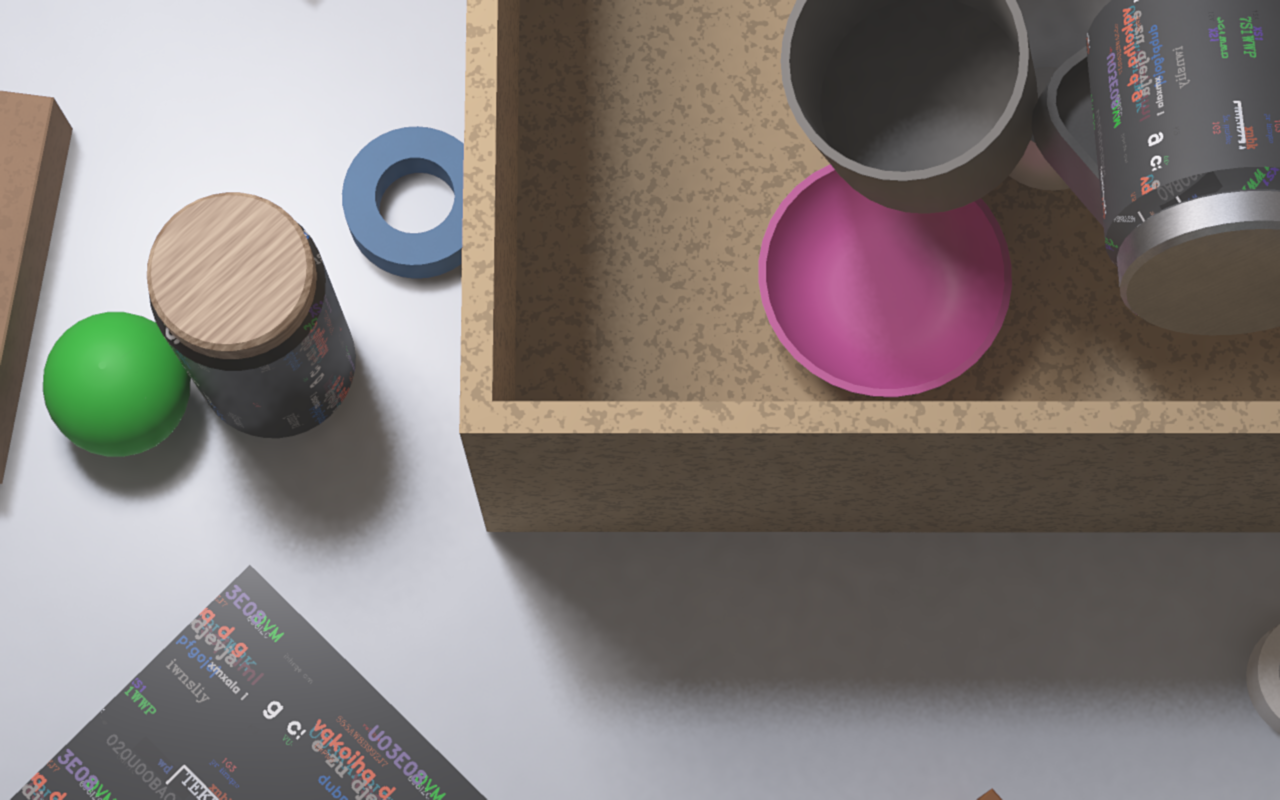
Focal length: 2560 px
- Tell me if the spot at 1164,546 is nearer to the camera than 200 cm. Answer yes or no.
- Yes.
- Tell me if the jar at 251,314 is nearer to the camera than 200 cm. Answer yes or no.
- Yes.
- Tell me if the bowl at 882,287 is nearer to the camera than 160 cm. Answer yes or no.
- Yes.
